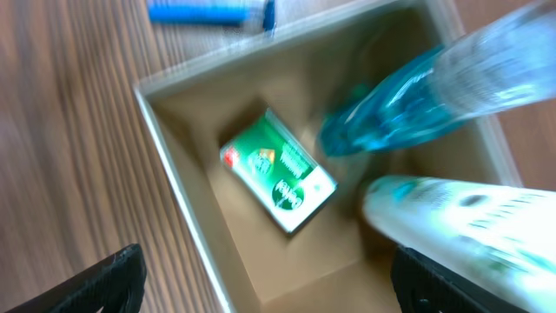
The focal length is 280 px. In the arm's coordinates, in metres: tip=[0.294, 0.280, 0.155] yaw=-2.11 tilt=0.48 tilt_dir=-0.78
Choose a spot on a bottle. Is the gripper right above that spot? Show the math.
Bottle: at (473, 78)
Where the gripper would land: (254, 200)
Error right in the picture: about 0.072 m
Error up in the picture: about 0.063 m
Picture right, in the arm's axes = (cos(yaw), sin(yaw)) = (cos(-2.11), sin(-2.11)) = (-0.513, -0.858)
Picture up, in the arm's axes = (-sin(yaw), cos(yaw)) = (0.858, -0.513)
Move = error right * picture right + error up * picture up = 0.072 * (-0.513, -0.858) + 0.063 * (0.858, -0.513) = (0.017, -0.094) m
New position = tip + move = (0.294, 0.280) + (0.017, -0.094) = (0.311, 0.186) m
Distance to move = sqrt(0.017^2 + (-0.094)^2) = 0.096 m
Lined up (within 0.02 m)? 0.096 >= 0.02, so no
